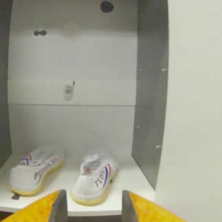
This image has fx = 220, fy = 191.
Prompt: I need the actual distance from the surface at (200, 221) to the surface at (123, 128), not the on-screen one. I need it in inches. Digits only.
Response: 16.1

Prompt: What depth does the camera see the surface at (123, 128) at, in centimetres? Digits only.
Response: 62.7

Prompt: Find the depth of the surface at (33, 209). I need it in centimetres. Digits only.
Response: 11.4

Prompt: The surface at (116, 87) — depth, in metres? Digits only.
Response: 0.600

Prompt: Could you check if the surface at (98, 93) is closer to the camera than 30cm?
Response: no

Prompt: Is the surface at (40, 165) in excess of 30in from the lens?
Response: no

